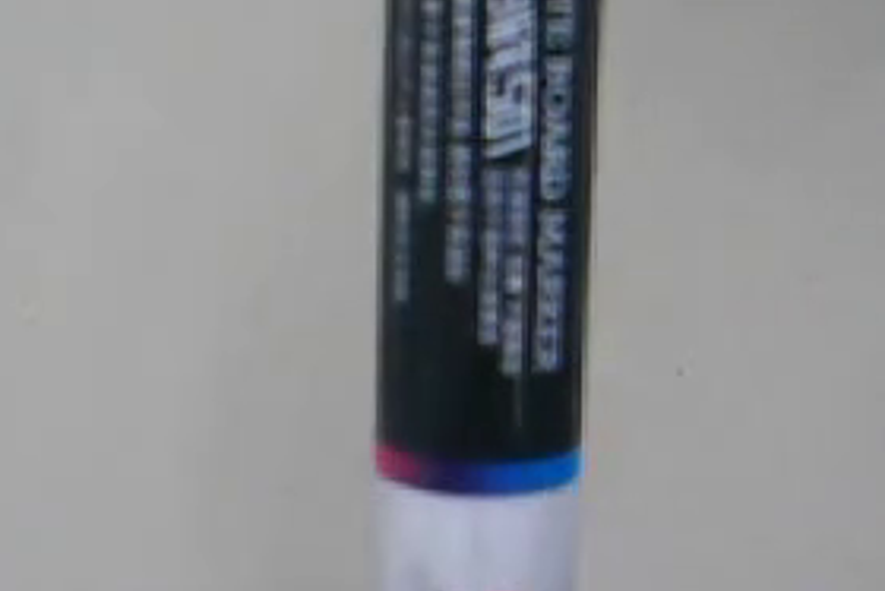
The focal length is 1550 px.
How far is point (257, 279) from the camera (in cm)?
24.7
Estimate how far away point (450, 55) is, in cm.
9.1
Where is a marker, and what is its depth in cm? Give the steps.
Position in the image: (478, 238)
Opposite edges: (377, 424), (583, 428)
Apparent size = sqrt((583 - 377)**2 + (428 - 424)**2) = 206 px
Real size ~ 1.3 cm
Depth = focal length * real size / apparent size = 1550 * 1.3 / 206 = 9.8 cm
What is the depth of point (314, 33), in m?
0.216
